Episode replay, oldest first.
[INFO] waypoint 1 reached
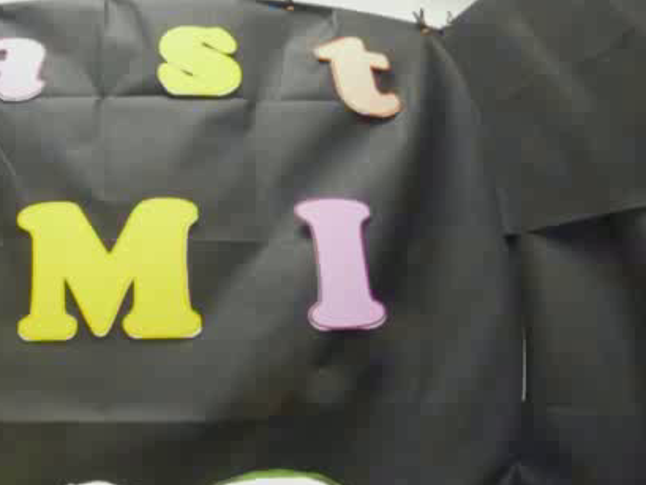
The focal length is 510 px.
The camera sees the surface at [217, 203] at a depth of 39.5 inches.
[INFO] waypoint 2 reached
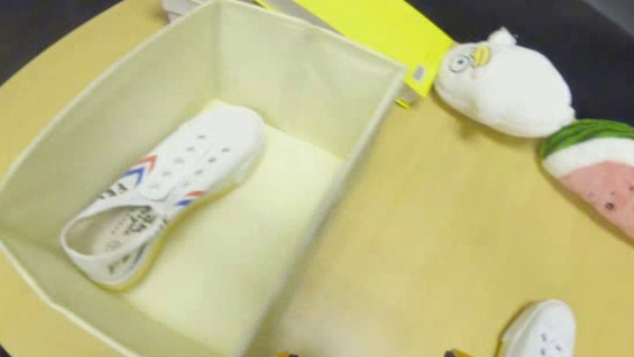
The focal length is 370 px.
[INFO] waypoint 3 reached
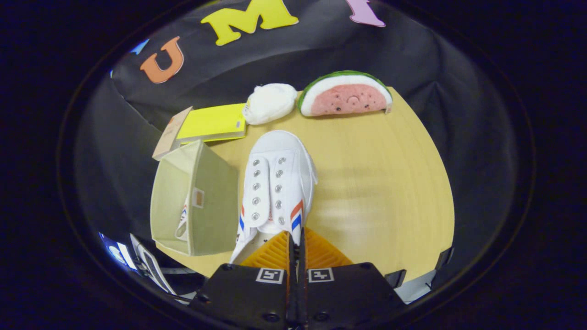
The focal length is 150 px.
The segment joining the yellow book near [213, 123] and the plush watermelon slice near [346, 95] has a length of 17.2 inches.
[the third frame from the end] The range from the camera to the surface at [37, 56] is 38.1 inches.
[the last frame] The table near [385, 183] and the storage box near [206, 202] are 15.2 inches apart.
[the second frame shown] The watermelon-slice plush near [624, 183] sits 14.3 inches from the camera.
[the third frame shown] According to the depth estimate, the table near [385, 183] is 11.8 inches from the camera.
